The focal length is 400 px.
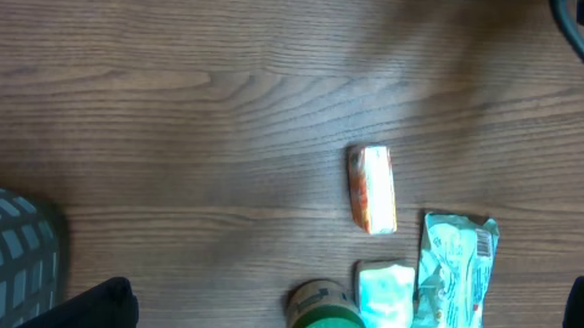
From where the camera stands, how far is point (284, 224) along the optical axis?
1.236ft

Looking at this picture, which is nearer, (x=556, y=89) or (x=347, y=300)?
(x=347, y=300)

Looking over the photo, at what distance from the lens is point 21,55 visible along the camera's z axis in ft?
1.19

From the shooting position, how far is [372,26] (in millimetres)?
369

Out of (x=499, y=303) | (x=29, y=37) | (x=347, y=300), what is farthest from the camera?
(x=499, y=303)

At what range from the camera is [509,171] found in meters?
0.38

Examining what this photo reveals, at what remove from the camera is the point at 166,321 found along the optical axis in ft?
1.24

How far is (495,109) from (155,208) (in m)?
0.34

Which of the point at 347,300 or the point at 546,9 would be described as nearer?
the point at 347,300

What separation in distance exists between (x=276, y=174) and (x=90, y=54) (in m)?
0.20

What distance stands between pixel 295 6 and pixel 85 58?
0.628 ft

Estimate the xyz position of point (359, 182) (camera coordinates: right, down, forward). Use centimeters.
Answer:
(5.8, 1.6, 33.3)

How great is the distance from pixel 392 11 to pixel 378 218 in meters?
0.20

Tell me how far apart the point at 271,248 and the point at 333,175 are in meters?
0.09

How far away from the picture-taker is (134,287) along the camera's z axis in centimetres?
37.6

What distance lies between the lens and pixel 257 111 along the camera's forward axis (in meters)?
0.37

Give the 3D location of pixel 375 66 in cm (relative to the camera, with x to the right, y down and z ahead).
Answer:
(8.0, -9.3, 37.1)

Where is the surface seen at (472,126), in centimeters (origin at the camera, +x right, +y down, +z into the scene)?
(17.9, -3.7, 37.7)

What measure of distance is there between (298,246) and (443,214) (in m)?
0.15

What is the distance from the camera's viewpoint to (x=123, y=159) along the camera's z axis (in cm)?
36.9

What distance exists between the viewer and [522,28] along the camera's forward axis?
37.3 cm

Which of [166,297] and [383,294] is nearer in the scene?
[383,294]

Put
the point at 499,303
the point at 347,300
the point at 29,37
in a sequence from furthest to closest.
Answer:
the point at 499,303 → the point at 29,37 → the point at 347,300
